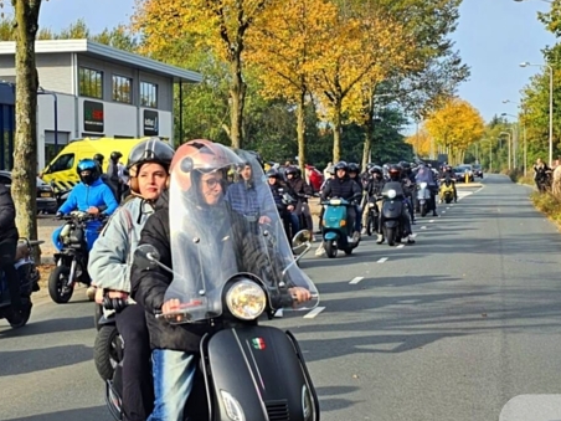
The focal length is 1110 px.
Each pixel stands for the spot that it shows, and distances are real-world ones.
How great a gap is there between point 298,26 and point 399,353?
2476 centimetres

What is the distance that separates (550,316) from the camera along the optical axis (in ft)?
41.5

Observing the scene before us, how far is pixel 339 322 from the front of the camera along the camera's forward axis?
1191 centimetres

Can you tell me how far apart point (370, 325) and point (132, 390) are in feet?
22.1

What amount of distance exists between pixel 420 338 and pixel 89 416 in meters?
4.45

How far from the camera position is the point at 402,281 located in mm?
15994

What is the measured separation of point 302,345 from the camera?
10324 millimetres

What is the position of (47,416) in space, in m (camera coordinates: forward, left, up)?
(7.32, 1.55, -1.38)

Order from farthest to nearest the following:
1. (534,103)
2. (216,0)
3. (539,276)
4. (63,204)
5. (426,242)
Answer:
(534,103) > (216,0) > (426,242) > (539,276) > (63,204)

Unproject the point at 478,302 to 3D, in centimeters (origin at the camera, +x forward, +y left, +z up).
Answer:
(1375, -236, -110)

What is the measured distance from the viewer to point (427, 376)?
352 inches

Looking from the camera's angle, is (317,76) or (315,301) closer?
(315,301)

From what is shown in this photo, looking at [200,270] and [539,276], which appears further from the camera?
[539,276]

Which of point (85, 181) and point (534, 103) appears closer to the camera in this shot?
point (85, 181)

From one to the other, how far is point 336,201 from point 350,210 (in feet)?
0.94

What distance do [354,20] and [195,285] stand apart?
43.6m

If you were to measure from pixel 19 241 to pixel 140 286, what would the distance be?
6.68 m

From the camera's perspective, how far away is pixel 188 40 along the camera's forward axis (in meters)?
36.2

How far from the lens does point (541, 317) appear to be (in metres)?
12.5

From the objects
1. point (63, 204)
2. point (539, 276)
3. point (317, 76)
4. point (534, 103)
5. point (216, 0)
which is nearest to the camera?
point (63, 204)

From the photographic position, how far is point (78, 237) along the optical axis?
1296cm

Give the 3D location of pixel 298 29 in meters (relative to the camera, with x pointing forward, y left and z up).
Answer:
(33.99, -0.54, 5.55)

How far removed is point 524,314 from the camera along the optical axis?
12715 mm
